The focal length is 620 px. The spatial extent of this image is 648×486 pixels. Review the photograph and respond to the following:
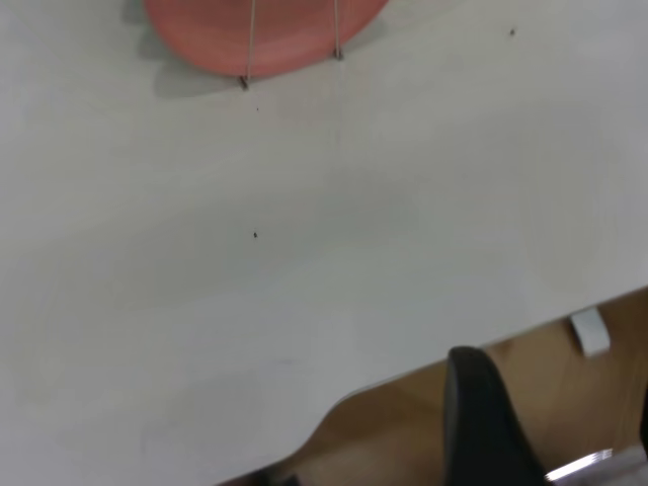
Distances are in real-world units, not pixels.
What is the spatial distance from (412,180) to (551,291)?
13.1 cm

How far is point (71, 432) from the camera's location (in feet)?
1.332

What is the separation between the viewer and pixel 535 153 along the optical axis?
0.496 metres

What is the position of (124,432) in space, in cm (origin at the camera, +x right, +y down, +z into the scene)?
(-13.5, 11.9, 40.8)

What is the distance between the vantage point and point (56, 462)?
40.0cm

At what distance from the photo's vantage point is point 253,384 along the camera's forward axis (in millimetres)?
422

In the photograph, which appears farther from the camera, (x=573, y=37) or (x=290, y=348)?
(x=573, y=37)

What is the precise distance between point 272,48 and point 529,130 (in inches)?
8.48

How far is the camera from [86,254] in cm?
44.7

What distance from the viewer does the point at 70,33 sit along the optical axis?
0.507 metres

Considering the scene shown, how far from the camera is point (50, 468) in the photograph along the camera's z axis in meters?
0.398

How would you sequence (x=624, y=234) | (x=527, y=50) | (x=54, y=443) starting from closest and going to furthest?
(x=54, y=443), (x=624, y=234), (x=527, y=50)

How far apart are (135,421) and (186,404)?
3.4 cm

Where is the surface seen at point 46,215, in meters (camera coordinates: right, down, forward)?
(-0.207, -0.026, 0.455)

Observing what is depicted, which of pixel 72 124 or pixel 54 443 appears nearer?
pixel 54 443

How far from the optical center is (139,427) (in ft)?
1.342

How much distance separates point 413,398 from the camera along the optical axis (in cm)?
42.8

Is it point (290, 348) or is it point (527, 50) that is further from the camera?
point (527, 50)

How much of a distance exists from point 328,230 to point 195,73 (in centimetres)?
17.1

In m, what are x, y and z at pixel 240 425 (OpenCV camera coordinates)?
(-0.060, 0.117, 0.413)

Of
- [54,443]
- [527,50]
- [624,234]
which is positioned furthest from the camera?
[527,50]

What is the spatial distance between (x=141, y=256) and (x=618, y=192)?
1.198 feet

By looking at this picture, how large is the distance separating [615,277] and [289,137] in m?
0.267
